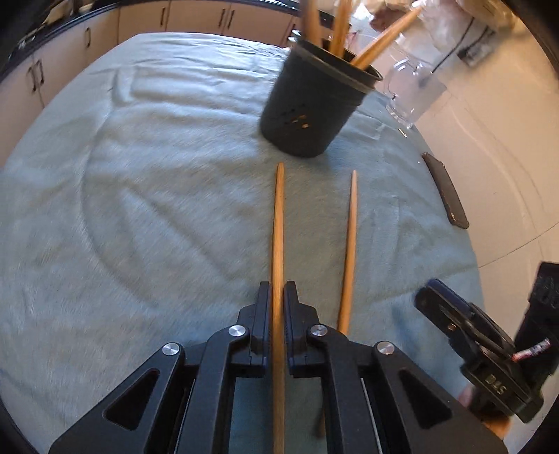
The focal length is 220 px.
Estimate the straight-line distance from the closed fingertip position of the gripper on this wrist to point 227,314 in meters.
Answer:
0.035

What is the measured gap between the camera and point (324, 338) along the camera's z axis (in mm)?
75

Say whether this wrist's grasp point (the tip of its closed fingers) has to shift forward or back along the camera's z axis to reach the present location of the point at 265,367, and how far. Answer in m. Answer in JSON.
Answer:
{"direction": "back", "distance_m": 0.064}

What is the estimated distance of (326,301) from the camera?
0.456 feet

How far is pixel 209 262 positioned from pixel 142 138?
0.121 m

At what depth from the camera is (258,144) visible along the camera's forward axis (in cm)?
17.9

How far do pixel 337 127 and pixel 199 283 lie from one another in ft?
0.525

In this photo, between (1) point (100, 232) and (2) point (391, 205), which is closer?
(1) point (100, 232)

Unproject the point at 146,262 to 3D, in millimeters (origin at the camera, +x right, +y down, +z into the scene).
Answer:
(-77, 17, 108)

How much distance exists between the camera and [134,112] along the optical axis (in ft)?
0.482

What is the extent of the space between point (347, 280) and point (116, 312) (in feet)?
0.501

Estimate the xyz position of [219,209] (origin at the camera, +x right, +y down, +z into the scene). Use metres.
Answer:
(-0.039, -0.016, 0.140)

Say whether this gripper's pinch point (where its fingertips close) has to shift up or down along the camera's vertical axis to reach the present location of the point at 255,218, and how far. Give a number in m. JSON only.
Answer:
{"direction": "up", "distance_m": 0.044}

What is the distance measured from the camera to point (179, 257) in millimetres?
117

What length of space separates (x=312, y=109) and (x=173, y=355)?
0.172m

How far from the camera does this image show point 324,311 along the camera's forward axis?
0.135m

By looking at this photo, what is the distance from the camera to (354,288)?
5.94 inches

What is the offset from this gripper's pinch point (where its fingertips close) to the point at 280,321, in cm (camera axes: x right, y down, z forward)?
(0.2, 1.6, -1.4)

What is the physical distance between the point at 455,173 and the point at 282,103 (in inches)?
21.41

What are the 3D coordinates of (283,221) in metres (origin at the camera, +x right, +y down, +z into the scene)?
(0.004, -0.008, 0.154)

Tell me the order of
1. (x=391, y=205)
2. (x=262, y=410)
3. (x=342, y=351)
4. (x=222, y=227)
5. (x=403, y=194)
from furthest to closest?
1. (x=403, y=194)
2. (x=391, y=205)
3. (x=222, y=227)
4. (x=262, y=410)
5. (x=342, y=351)

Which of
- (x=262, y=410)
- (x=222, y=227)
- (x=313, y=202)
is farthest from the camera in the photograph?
(x=313, y=202)

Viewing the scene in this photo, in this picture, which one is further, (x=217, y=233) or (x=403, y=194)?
(x=403, y=194)

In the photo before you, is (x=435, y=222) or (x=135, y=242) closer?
(x=135, y=242)

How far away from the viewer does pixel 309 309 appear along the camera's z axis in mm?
97

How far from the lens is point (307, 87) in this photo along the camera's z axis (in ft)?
0.422
